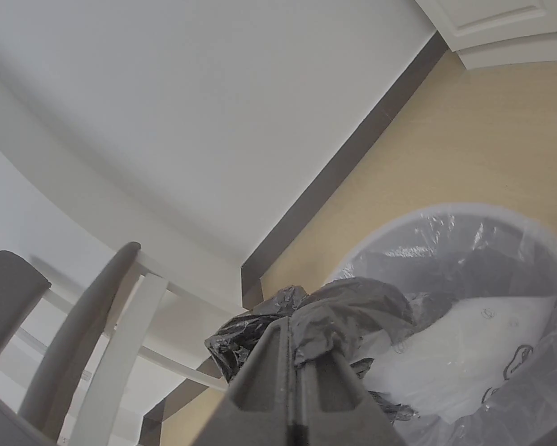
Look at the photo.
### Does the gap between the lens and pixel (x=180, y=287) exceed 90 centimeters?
nope

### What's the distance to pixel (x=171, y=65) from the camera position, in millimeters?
591 millimeters

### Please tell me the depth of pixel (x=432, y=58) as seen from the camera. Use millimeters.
688 millimeters

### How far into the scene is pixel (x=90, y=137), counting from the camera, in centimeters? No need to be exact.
62 centimeters

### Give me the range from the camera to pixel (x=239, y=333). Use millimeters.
112 millimeters

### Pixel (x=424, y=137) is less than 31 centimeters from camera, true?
nope

